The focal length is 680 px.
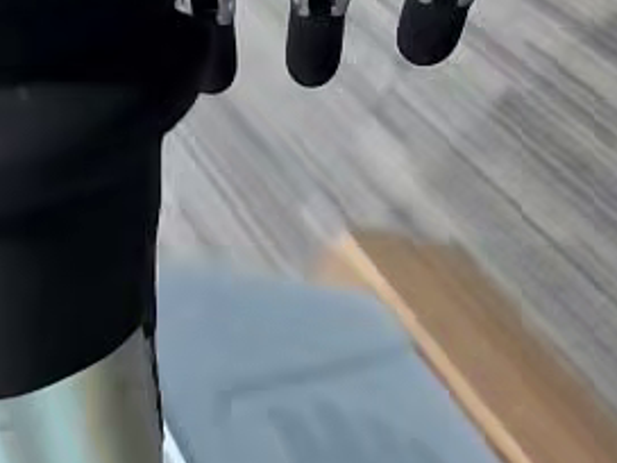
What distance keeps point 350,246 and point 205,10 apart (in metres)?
0.478

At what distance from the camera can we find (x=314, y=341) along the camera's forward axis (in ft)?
1.467

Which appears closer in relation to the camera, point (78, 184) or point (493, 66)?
point (78, 184)

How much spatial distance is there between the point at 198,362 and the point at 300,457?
2.71 inches

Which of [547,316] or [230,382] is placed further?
[547,316]

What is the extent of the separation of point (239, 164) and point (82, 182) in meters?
0.815

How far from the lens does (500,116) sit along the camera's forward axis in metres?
0.673

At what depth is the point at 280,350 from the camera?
0.413 metres

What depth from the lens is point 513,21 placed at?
0.667 meters

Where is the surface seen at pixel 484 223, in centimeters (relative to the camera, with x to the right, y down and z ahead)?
(16.5, -0.7, 68.1)

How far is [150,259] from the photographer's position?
0.065 m

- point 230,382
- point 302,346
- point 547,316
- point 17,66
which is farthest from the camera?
point 547,316

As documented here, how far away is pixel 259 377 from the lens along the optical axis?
14.69 inches

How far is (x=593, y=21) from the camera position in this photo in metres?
0.629

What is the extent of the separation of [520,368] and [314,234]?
0.270 meters

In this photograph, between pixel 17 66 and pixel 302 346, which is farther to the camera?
pixel 302 346

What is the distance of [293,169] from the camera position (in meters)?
0.813

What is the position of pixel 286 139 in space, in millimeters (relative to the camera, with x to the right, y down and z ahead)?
(-26, -109, 820)

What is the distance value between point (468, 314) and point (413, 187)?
0.147 m

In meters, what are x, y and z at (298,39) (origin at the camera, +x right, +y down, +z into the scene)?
(-0.003, -0.053, 0.191)

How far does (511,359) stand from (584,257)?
108 millimetres

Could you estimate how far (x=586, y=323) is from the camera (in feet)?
2.067

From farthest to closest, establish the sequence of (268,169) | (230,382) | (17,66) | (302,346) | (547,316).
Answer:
(268,169) > (547,316) > (302,346) > (230,382) > (17,66)
